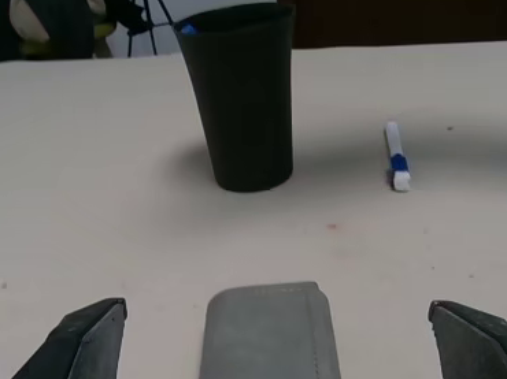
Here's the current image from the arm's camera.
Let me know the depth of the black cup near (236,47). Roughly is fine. 32 cm
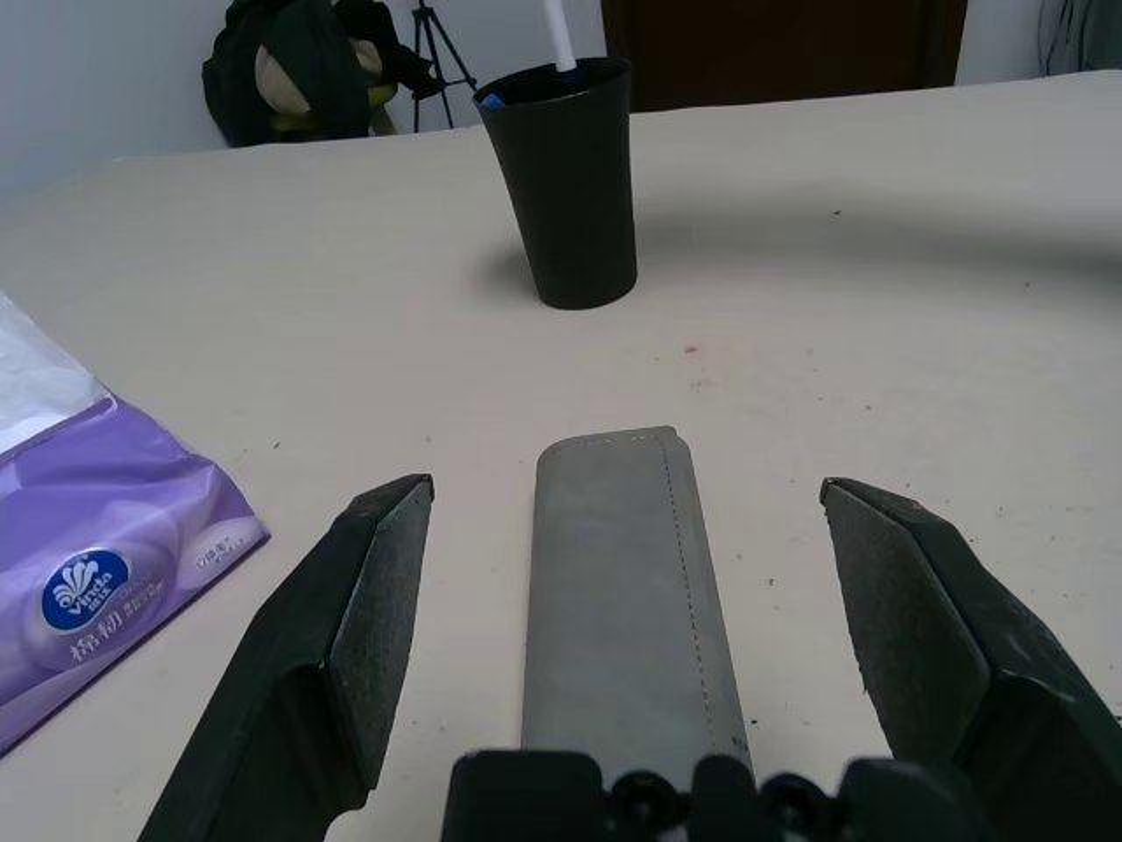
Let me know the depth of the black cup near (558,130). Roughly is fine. 32 cm
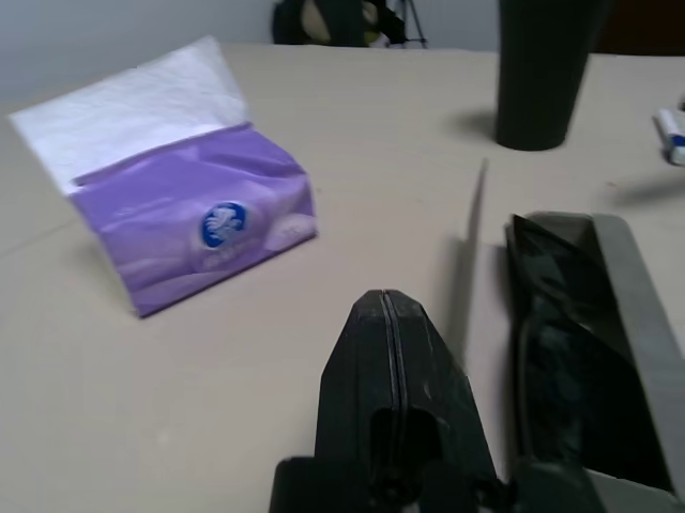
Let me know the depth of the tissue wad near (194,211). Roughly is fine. 22 cm
